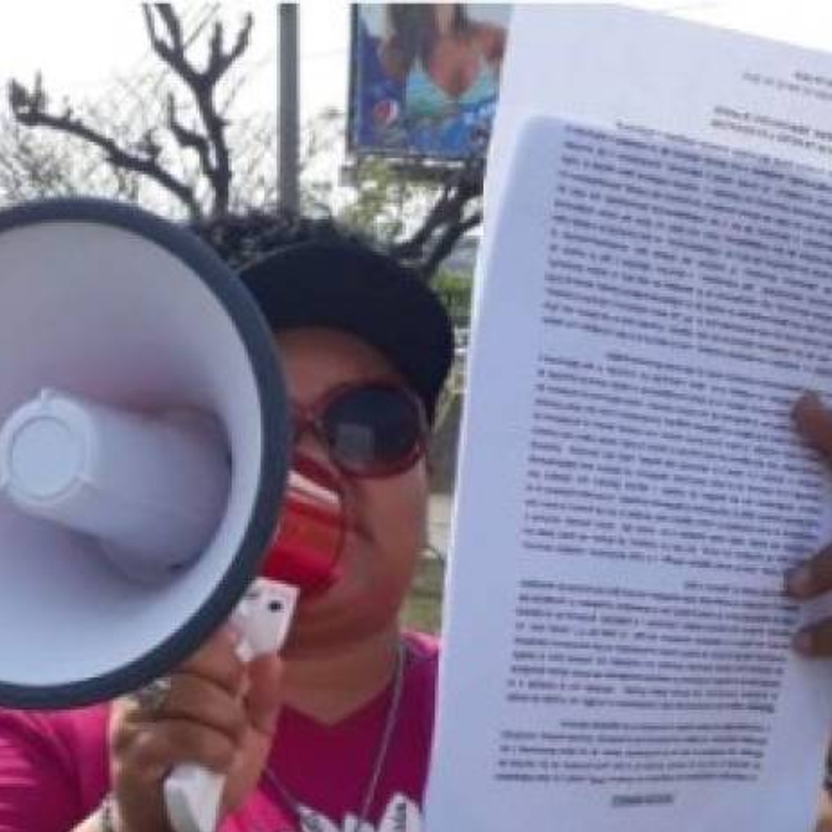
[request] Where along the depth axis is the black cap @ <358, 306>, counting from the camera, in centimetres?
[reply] 168.4 centimetres.
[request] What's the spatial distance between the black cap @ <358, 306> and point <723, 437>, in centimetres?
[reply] 31.2 centimetres.
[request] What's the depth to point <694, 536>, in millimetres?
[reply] 1433 millimetres.
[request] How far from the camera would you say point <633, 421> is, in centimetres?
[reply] 141.2 centimetres.
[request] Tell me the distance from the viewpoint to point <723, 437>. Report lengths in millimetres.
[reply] 1436 millimetres.
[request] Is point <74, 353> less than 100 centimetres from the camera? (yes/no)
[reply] No.
